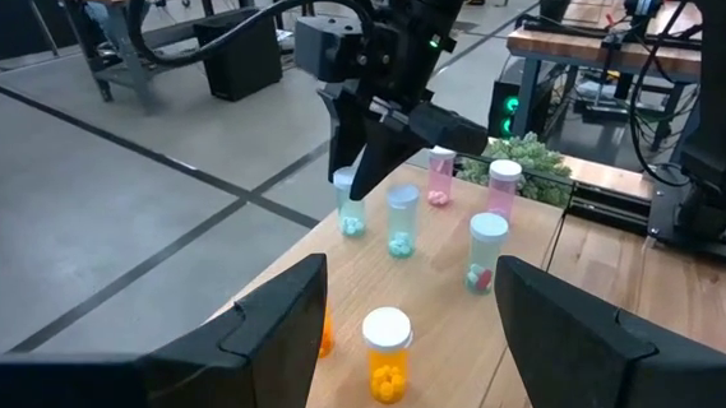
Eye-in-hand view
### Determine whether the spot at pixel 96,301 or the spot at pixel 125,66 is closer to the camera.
the spot at pixel 96,301

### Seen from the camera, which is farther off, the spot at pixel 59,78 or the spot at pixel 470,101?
the spot at pixel 59,78

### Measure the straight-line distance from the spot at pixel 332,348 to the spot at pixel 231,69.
around 315 centimeters

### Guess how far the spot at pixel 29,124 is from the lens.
around 300 centimeters

